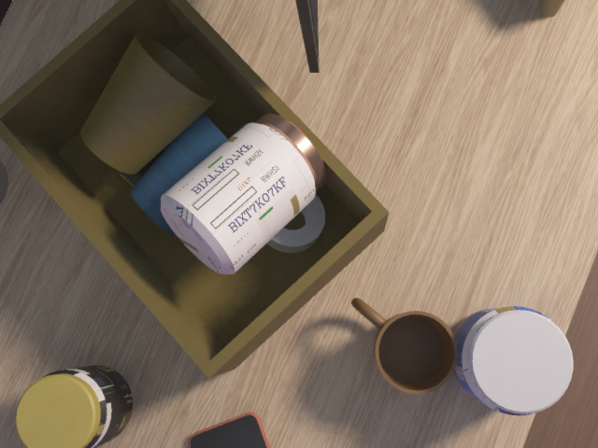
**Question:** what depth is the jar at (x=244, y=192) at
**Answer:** 0.54 m from the camera.

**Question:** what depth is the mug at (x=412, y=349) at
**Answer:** 0.67 m from the camera.

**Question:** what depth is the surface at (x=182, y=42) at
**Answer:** 0.73 m from the camera.

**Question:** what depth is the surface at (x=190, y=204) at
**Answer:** 0.54 m from the camera.

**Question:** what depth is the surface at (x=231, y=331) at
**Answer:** 0.68 m from the camera.

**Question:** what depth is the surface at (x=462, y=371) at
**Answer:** 0.58 m from the camera.

